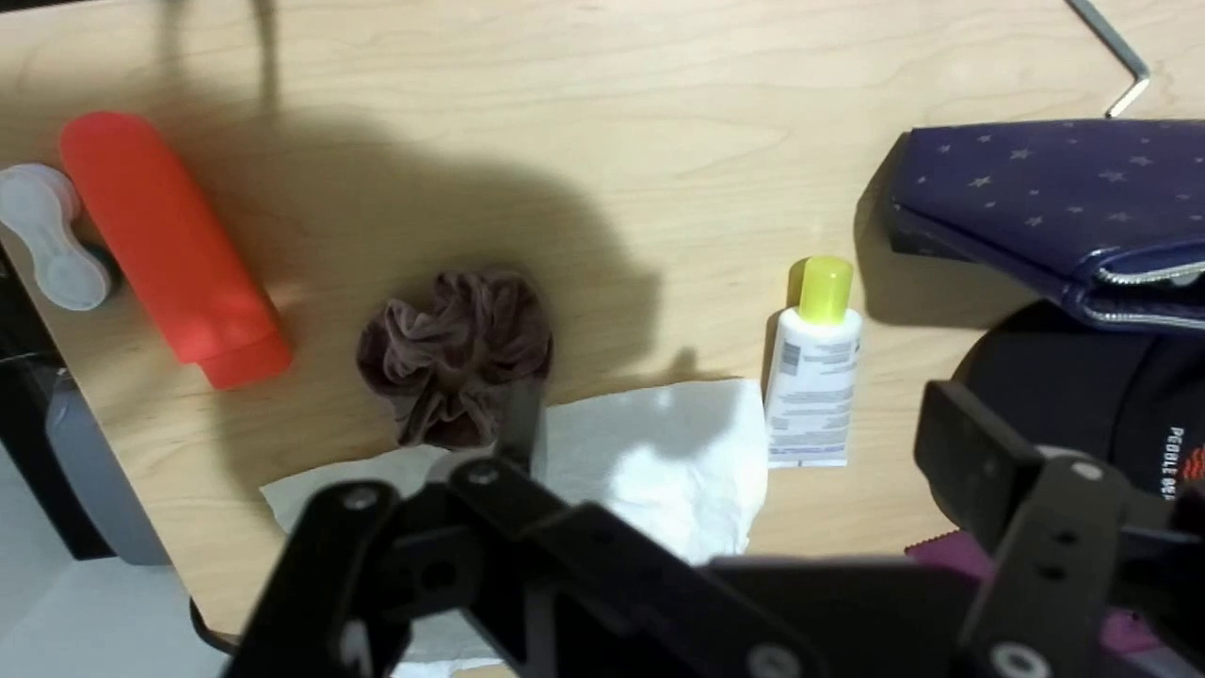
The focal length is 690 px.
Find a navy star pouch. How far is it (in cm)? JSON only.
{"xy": [1044, 188], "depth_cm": 25.1}
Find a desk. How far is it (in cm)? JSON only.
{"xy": [659, 122], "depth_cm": 30.7}
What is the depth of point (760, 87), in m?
0.302
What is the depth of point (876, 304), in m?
0.350
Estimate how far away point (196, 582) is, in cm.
41.2
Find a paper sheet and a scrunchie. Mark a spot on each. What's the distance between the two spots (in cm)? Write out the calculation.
Paper sheet: at (659, 452), depth ≈ 37.7 cm
Scrunchie: at (456, 354), depth ≈ 31.5 cm
Difference across the image ≈ 11.2 cm
Depth difference = 37.7 - 31.5 = 6.2 cm
Straight-line distance = √(difference across the image² + depth difference²) = √(11.2² + 6.2²) = 12.8 cm
